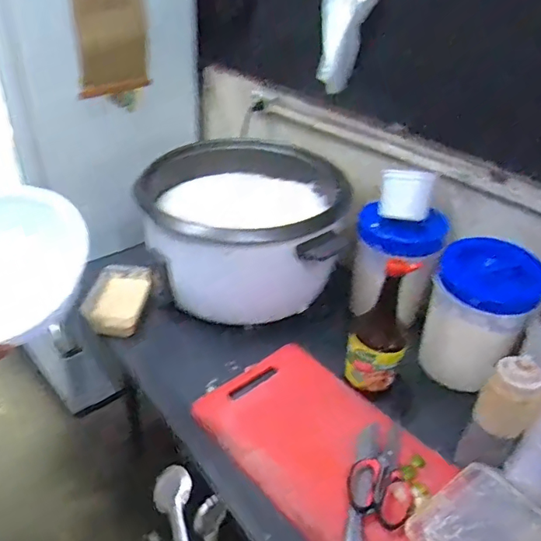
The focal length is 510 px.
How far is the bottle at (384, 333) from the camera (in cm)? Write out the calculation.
Opposite edges: (394, 258), (367, 393)
Real size ≈ 23.7 cm
Size in pixels = √((394 − 367)² + (393 − 258)²) = 138 px
Depth = focal length × real size / size in pixels = 510 × 23.7 / 138 = 87.6 cm
